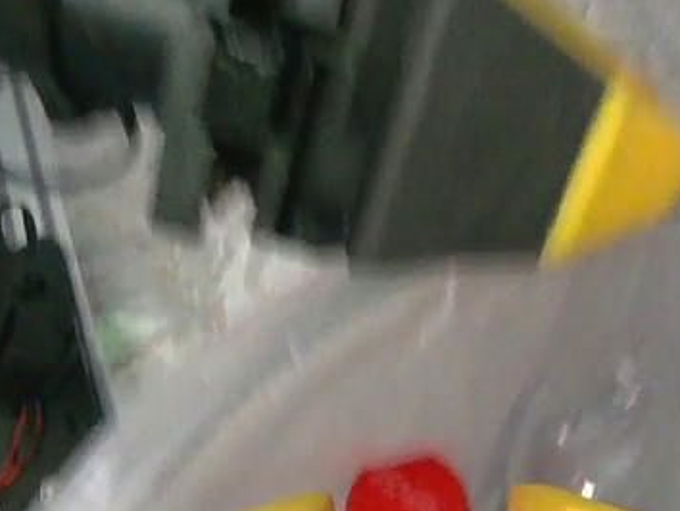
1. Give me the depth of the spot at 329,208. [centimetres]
roughly 14.4 centimetres
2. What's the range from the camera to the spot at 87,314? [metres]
roughly 0.527 metres
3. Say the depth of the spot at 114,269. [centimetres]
roughly 54.0 centimetres
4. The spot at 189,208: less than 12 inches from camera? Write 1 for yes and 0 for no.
1
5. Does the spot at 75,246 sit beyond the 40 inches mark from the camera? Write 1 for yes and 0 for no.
0
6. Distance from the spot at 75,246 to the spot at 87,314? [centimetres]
roughly 6.0 centimetres
